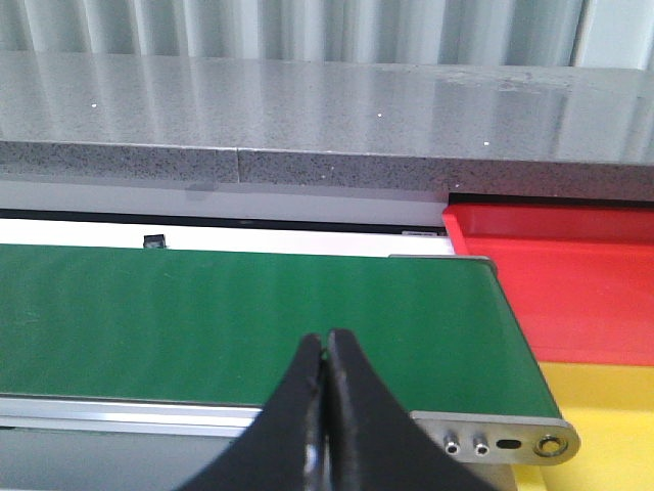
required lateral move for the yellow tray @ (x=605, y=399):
Right.
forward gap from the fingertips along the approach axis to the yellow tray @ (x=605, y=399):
18 cm.
